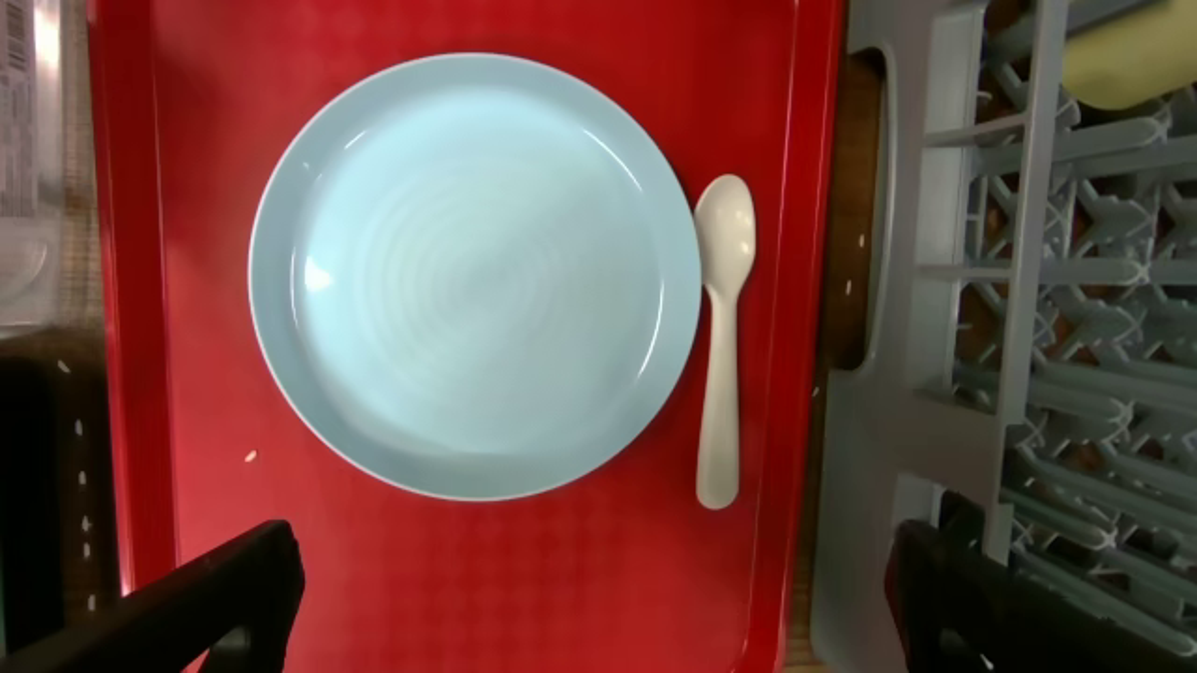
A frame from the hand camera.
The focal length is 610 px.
Please work out how wide the pale blue plate is.
[1] 0.277 m
[2] 0.187 m
2
Camera-to-pale blue plate range?
[1] 0.504 m
[2] 0.949 m
[3] 0.268 m
3
Give me the depth of the white spoon.
[1] 0.594 m
[2] 0.411 m
[3] 0.285 m
3
What's the as-the-crow-flies distance from the red serving tray at column 468, row 559 to the grey dishwasher rack at column 876, row 391?
[1] 0.205 m
[2] 0.106 m
1
Tell me the distance from the viewpoint to the red serving tray.
[1] 0.286 m
[2] 0.151 m
1
